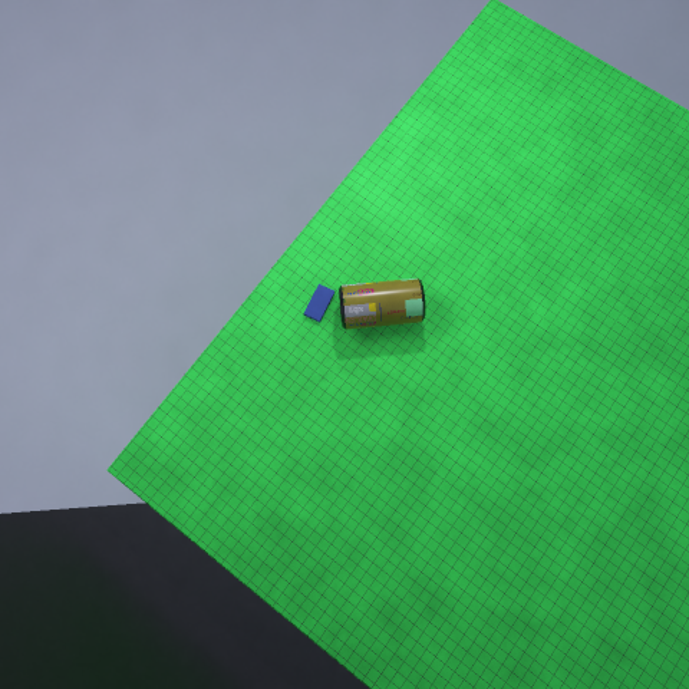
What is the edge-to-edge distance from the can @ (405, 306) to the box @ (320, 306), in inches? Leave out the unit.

0.5

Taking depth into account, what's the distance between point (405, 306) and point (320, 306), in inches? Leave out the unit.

5.3

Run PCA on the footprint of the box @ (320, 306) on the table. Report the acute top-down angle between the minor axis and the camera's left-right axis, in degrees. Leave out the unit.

25

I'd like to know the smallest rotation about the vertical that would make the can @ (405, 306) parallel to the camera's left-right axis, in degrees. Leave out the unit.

6

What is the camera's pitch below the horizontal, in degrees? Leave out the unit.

76

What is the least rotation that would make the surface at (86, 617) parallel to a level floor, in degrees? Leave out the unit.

90

